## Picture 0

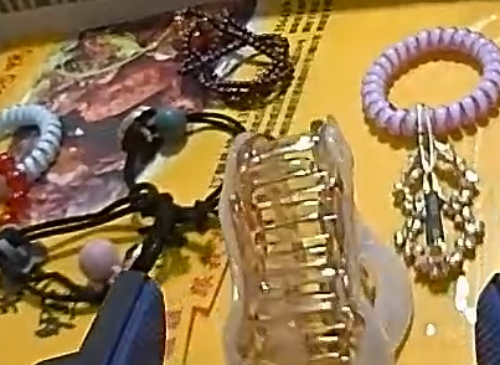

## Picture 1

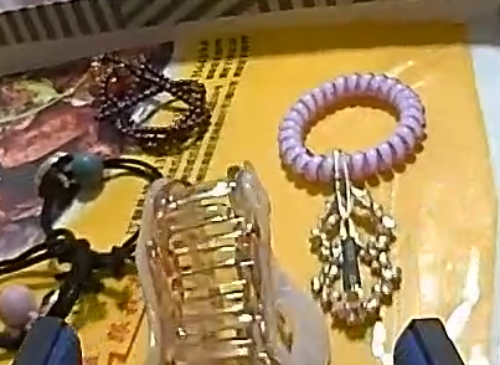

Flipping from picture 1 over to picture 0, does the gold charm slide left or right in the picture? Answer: right
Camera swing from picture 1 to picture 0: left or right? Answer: left
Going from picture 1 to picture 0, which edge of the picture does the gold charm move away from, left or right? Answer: left
